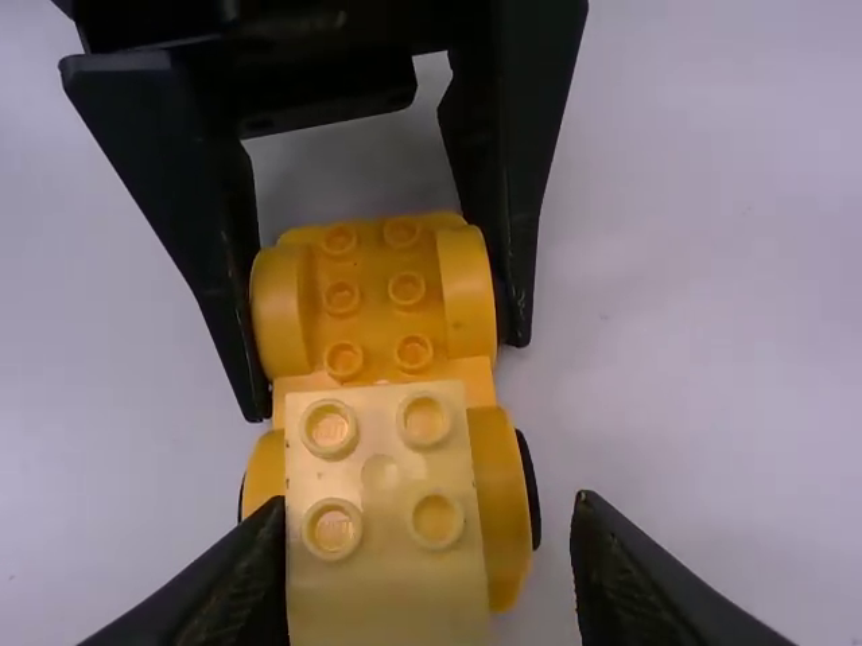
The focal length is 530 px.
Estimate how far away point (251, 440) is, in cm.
13.8
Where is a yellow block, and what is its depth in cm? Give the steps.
Position in the image: (384, 525)
Opposite edges: (287, 516), (478, 513)
Apparent size = √((478 − 287)² + (516 − 513)²) = 191 px
Real size ≈ 3.2 cm
Depth = focal length × real size ÷ apparent size = 530 × 3.2 ÷ 191 = 8.9 cm
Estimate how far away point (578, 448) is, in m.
0.13
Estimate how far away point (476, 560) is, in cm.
8.7
